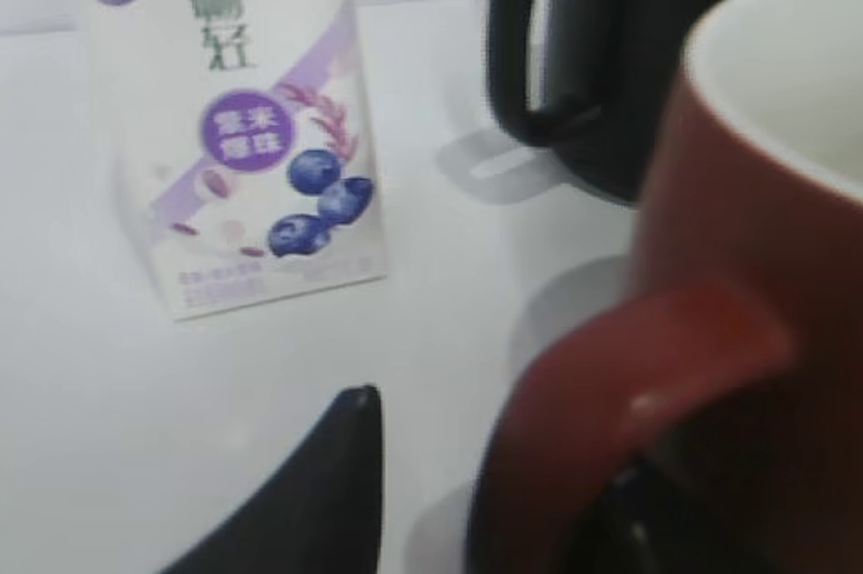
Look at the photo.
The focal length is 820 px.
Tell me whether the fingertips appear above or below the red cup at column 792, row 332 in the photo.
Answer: below
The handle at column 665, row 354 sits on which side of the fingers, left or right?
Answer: right
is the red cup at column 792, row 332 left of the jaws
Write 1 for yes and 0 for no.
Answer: 0
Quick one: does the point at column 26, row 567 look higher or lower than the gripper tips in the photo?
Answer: lower
